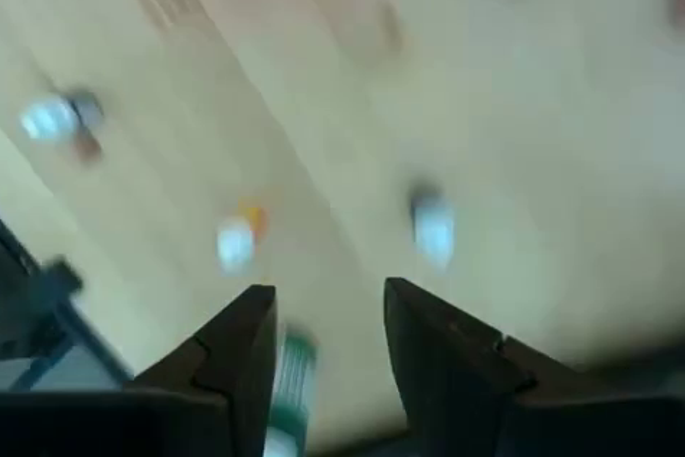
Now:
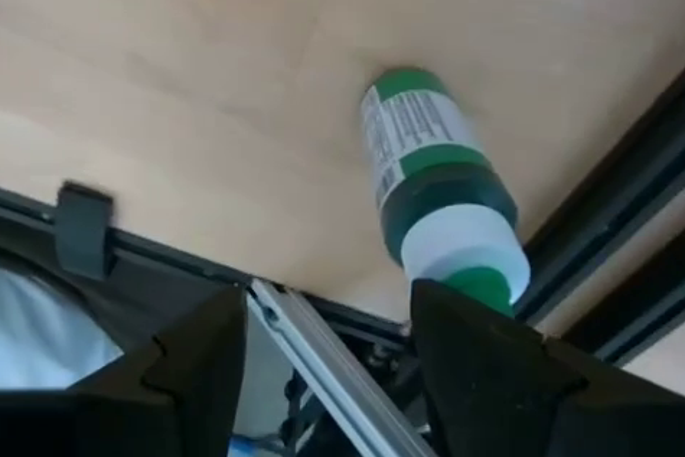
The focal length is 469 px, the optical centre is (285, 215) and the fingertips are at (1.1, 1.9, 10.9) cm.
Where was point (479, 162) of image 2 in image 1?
[304, 422]
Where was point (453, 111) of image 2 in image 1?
[310, 378]
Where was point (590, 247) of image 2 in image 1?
out of view
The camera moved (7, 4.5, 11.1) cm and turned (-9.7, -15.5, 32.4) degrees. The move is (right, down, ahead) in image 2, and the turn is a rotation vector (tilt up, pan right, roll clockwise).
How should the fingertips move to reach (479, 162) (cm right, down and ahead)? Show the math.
Match in image 1: (304, 422)
Lens distortion: small
With the camera's turn undone = (304, 422) rotated by (9.7, 15.5, -32.4) degrees = (516, 270)
Disparity in y = 270 - 162 = 108 px
Pixels from centre = 270 - 215 = 55 px
Depth = (focal length * move down - pixels from centre * move ahead) / disparity = (469 * 4.5 - 55 * 11.1) / 108 = (2110.5 - 610.5) / 108 = 1500 / 108 = 13.9 cm
Right of the camera = (x - centre x) * depth / focal length = (479 - 285) * 13.9 / 469 = 5.7 cm
Down from the camera = (y - centre y) * depth / focal length = (162 - 215) * 13.9 / 469 = -1.6 cm
From the fingertips = (right, down, depth) - fingertips = (5.7, -1.6, 13.9) - (1.1, 1.9, 10.9) = (4.6, -3.5, 3.0) cm
Between the fingers? no
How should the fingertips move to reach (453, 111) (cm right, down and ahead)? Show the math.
Match in image 1: (310, 378)
Lens distortion: small
With the camera's turn undone = (310, 378) rotated by (9.7, 15.5, -32.4) degrees = (499, 230)
Disparity in y = 230 - 111 = 119 px
Pixels from centre = 230 - 215 = 15 px
Depth = (focal length * move down - pixels from centre * move ahead) / disparity = (469 * 4.5 - 15 * 11.1) / 119 = (2110.5 - 166.5) / 119 = 1944 / 119 = 16.3 cm
Right of the camera = (x - centre x) * depth / focal length = (453 - 285) * 16.3 / 469 = 5.8 cm
Down from the camera = (y - centre y) * depth / focal length = (111 - 215) * 16.3 / 469 = -3.6 cm
From the fingertips = (right, down, depth) - fingertips = (5.8, -3.6, 16.3) - (1.1, 1.9, 10.9) = (4.7, -5.5, 5.4) cm
Between the fingers? no
